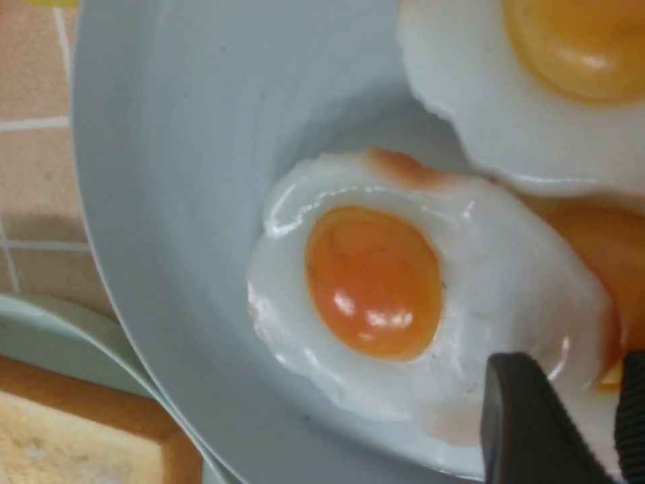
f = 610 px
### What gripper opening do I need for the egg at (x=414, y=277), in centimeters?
8.0 cm

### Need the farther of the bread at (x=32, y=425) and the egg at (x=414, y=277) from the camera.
the bread

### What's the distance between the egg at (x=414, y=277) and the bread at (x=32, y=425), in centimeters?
14.3 cm

